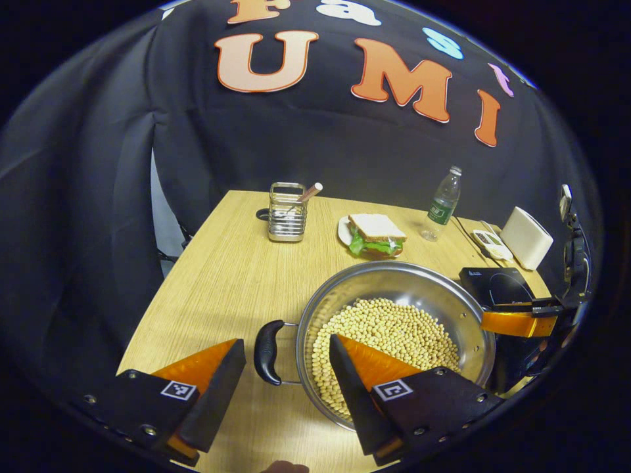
Operator: How far is the steel pot near (453,309) away from pixel (307,108)? Answer in mm.
Robot: The actual distance between the steel pot near (453,309) and pixel (307,108) is close to 688 millimetres.
Operator: depth of the steel pot near (453,309)
Answer in mm.
Robot: The range from the camera to the steel pot near (453,309) is 256 millimetres.
Operator: Is the distance from the camera to pixel (413,138) greater than the distance to the wooden table near (230,276)?
Robot: Yes.
Operator: Camera-to-pixel (403,316) range? Answer in mm.
Robot: The scene depth at pixel (403,316) is 277 millimetres.
Operator: Now find how far pixel (312,175) is from the wooden table near (230,276). Answer in mm.
Robot: The actual distance between the wooden table near (230,276) and pixel (312,175) is close to 521 millimetres.
Operator: Distance between pixel (403,316) and pixel (413,138) please
Answer in mm.
Robot: The estimated distance from pixel (413,138) to pixel (403,316) is 643 millimetres.
